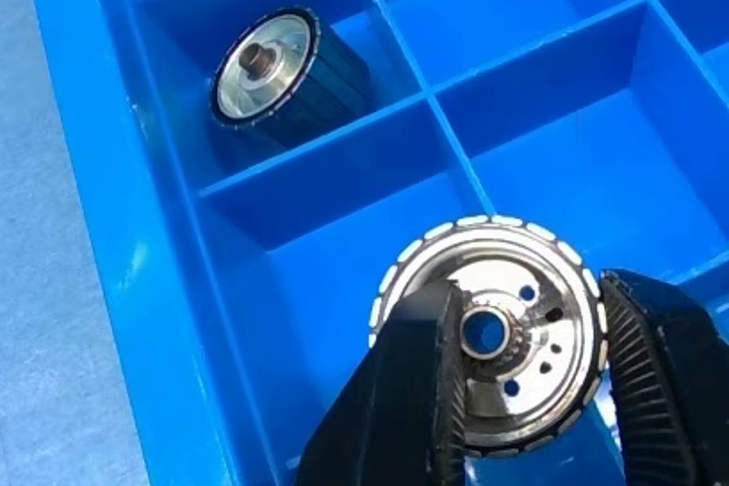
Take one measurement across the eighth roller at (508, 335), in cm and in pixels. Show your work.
Real span ≈ 3.6 cm
Endpoints: (422, 237), (578, 416)
Span in the image = √((578 − 422)² + (416 − 237)²) = 237 px
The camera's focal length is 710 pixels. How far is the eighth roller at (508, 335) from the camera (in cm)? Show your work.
Depth = focal length × real span / span in the image = 710 × 3.6 / 237 = 10.8 cm
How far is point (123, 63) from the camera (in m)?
0.136
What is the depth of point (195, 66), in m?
0.188
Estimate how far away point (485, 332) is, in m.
0.108
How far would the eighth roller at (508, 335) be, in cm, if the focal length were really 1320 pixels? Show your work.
Depth = focal length × real span / span in the image = 1320 × 3.6 / 237 = 20.1 cm
